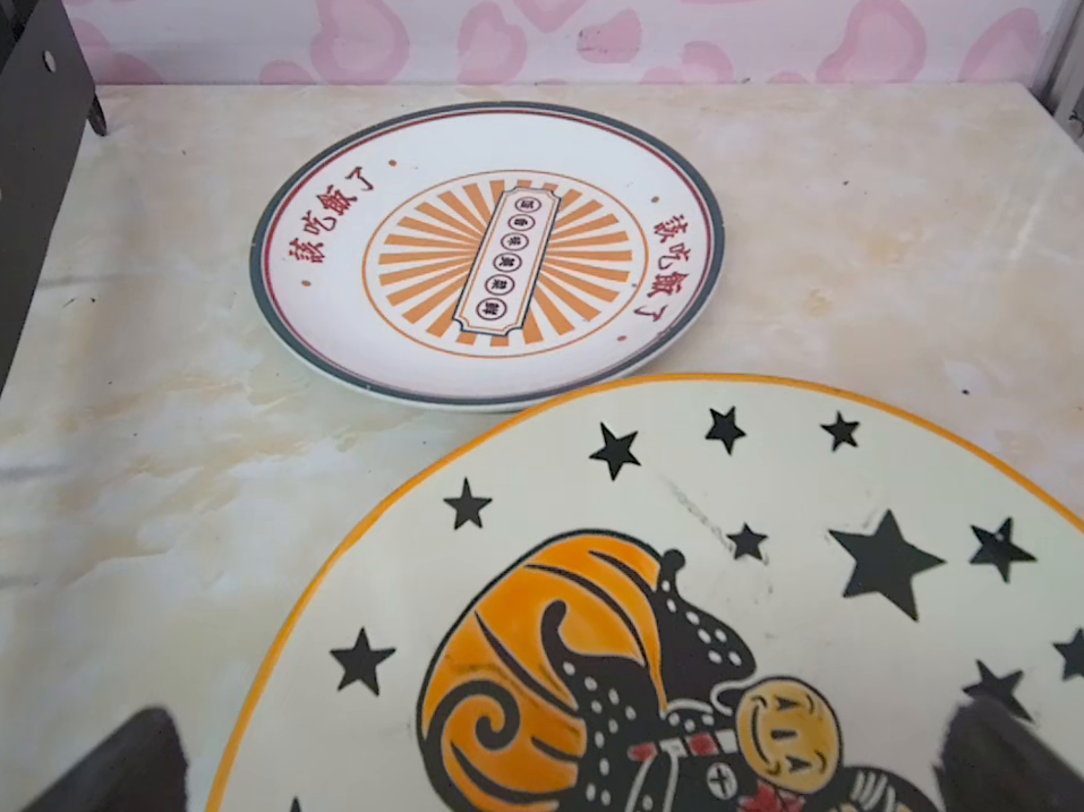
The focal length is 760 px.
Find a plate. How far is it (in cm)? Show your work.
Pixel: (485, 258)
Edge pixels: (250, 255), (722, 255)
Size in the image = 722 - 250 = 472 px
Actual size: about 17.3 cm
Depth = focal length * actual size / size in the image = 760 * 17.3 / 472 = 27.9 cm
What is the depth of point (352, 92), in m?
0.41
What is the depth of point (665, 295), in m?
0.28
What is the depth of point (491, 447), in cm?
21.3
